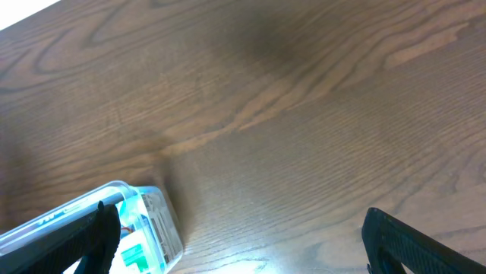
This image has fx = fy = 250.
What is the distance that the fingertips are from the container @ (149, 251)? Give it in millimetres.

247

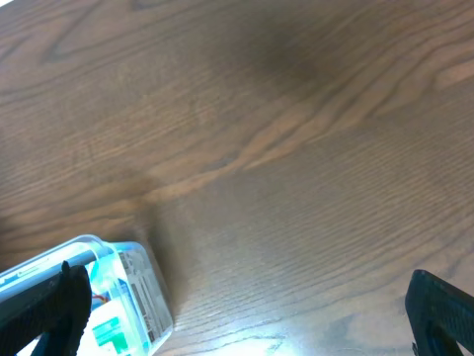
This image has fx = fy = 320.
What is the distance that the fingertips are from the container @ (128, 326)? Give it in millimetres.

248

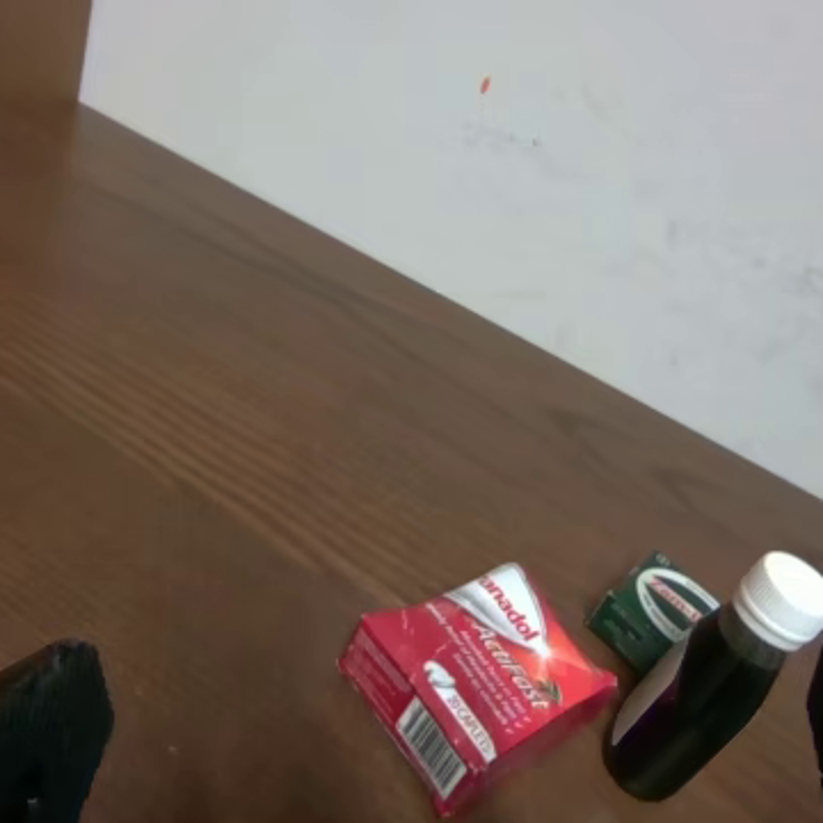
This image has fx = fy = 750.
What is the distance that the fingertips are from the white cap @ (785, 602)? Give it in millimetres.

203

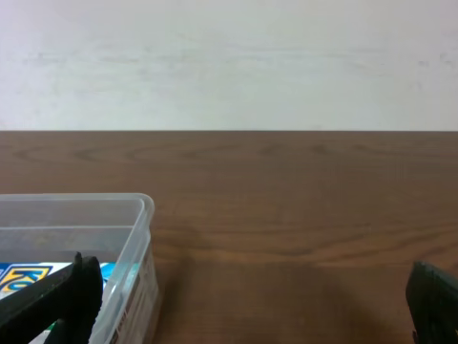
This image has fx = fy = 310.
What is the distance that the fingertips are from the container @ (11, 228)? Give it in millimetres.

282

